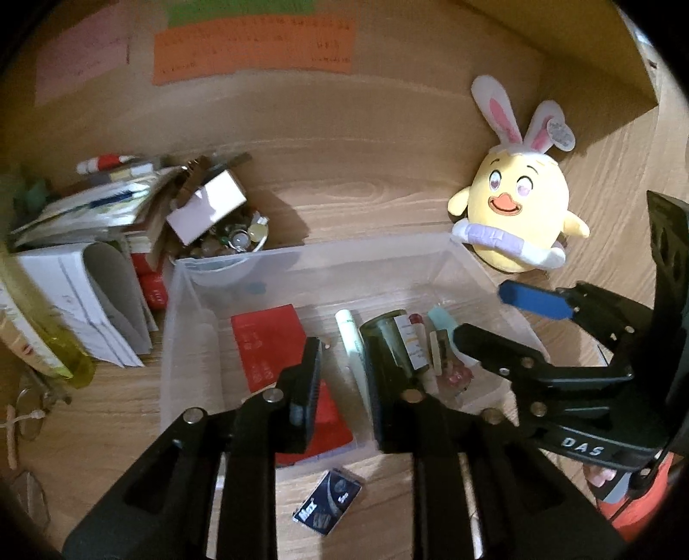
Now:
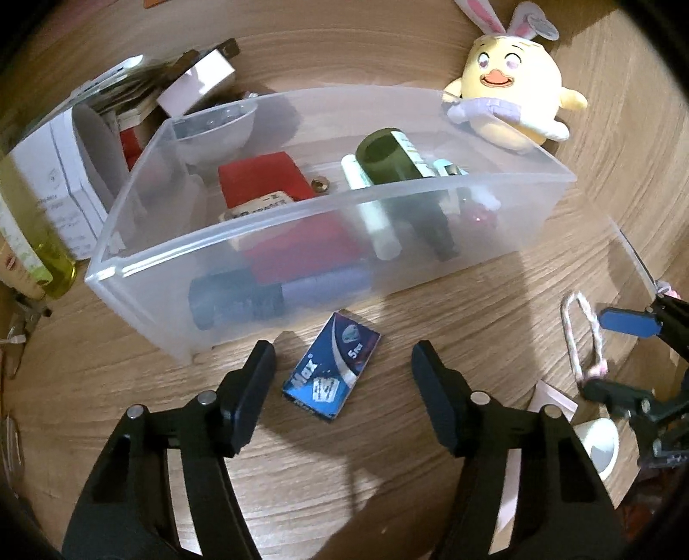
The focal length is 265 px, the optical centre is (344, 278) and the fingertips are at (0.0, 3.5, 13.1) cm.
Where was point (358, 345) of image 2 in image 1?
[345, 494]
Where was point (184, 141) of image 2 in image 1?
[197, 274]
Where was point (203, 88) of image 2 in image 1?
[215, 215]
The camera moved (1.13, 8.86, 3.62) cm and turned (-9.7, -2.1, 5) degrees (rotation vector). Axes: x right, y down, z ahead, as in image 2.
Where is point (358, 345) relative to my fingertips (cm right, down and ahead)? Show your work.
In image 1: (345, 494)
Lens distortion: too large to triangulate
Depth by eye ≈ 12.2 cm
Right of the camera = (x − centre x) × depth ÷ focal length = (358 − 344) × 12.2 ÷ 265 = 0.6 cm
Down from the camera = (y − centre y) × depth ÷ focal length = (345 − 278) × 12.2 ÷ 265 = 3.1 cm
Offset = (right, down, depth) − fingertips = (0.6, 3.1, 12.2) − (0.0, 3.5, 13.1) = (0.6, -0.4, -0.9) cm
Would the fingertips close on that exact spot? yes
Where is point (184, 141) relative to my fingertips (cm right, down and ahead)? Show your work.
In image 1: (197, 274)
Lens distortion: too large to triangulate
Depth by eye ≈ 16.0 cm
Right of the camera ≈ -12.6 cm
Down from the camera ≈ -10.8 cm
Offset = (right, down, depth) − fingertips = (-12.6, -10.8, 16.0) − (0.0, 3.5, 13.1) = (-12.6, -14.3, 2.9) cm
Would the fingertips close on that exact spot? no
